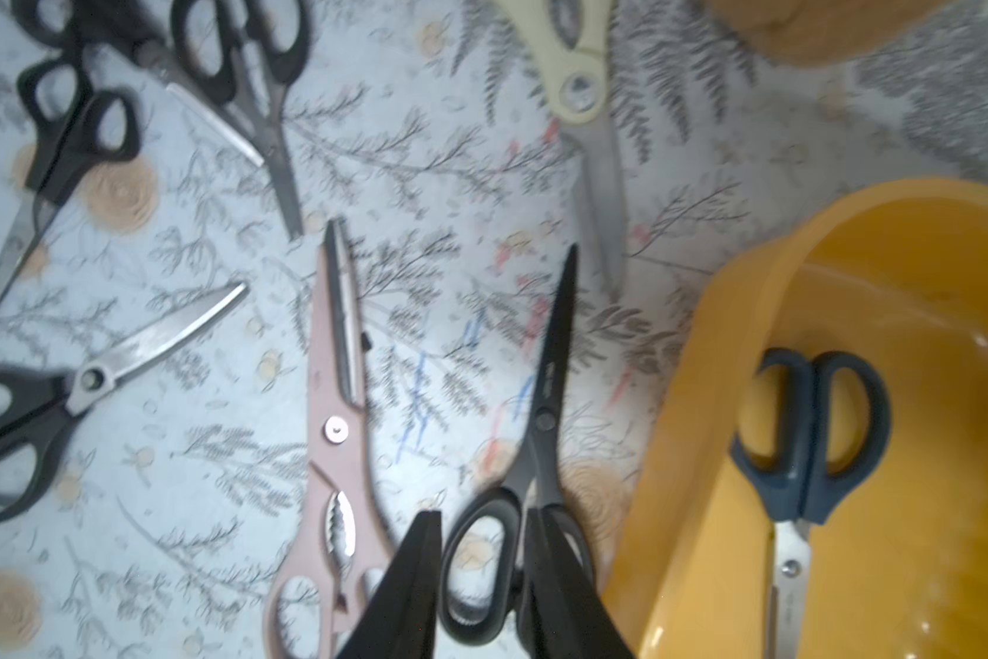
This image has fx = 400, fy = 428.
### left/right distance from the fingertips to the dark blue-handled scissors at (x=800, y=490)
134mm right.

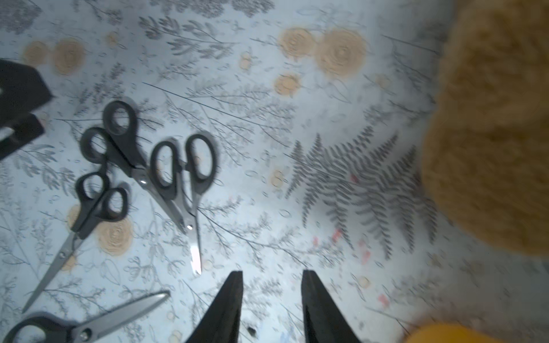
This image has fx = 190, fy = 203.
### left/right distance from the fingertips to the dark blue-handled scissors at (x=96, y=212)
167mm left.

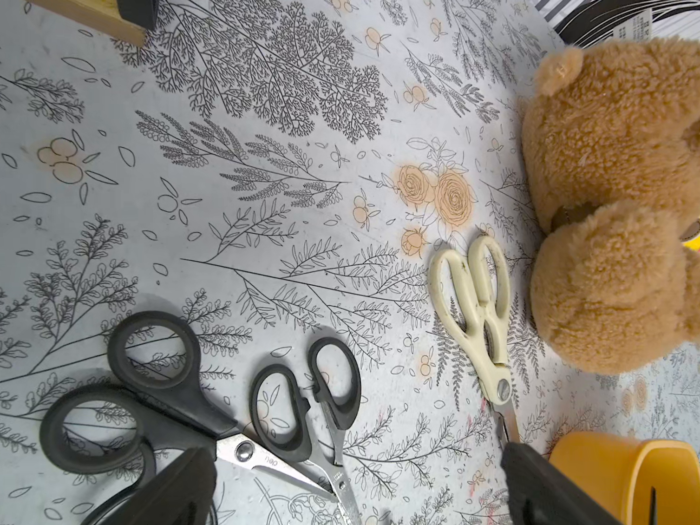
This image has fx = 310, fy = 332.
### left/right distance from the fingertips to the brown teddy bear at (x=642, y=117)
198mm right.

